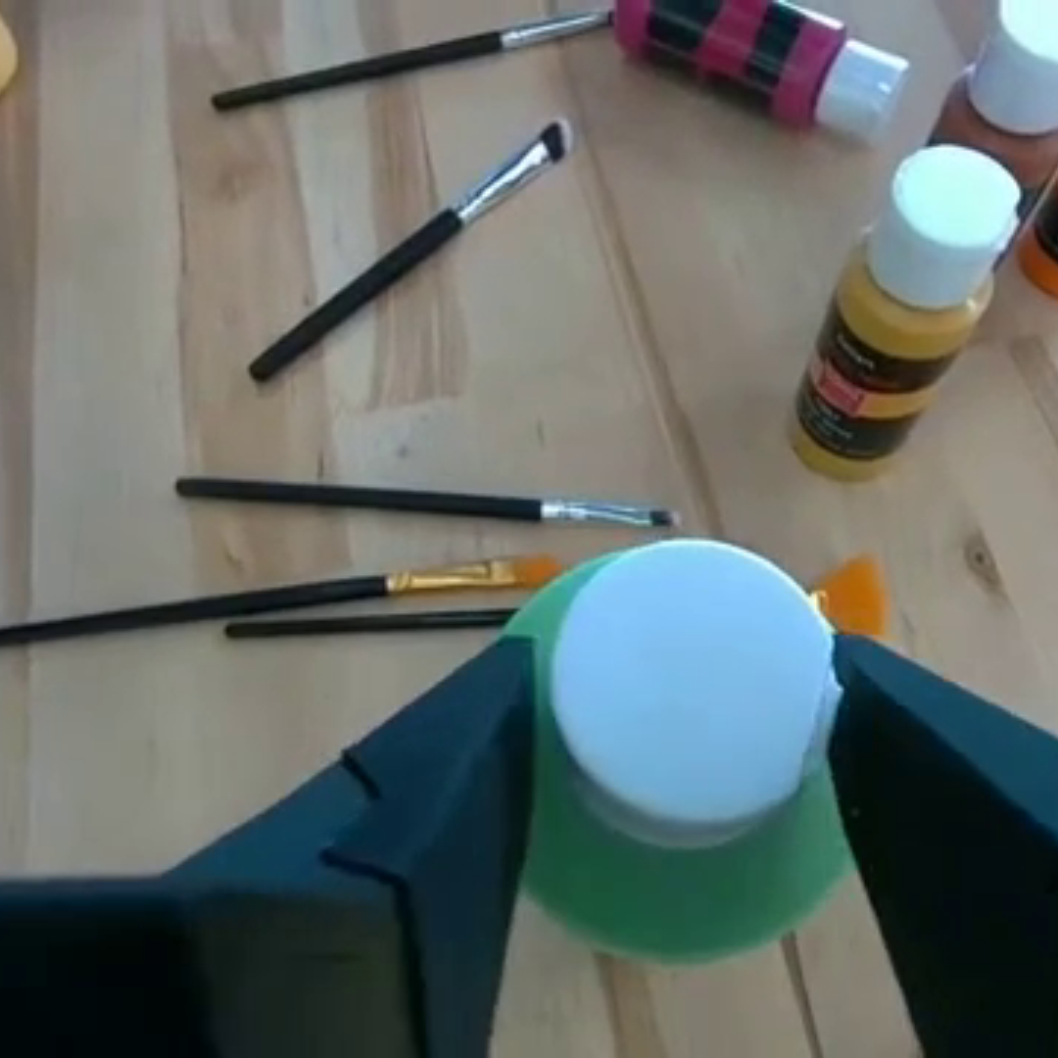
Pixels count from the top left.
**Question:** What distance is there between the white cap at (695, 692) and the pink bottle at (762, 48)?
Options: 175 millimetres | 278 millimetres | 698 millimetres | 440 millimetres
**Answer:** 278 millimetres

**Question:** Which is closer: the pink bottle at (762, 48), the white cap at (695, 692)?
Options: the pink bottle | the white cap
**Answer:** the white cap

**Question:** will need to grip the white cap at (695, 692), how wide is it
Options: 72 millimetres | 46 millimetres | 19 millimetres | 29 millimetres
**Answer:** 29 millimetres

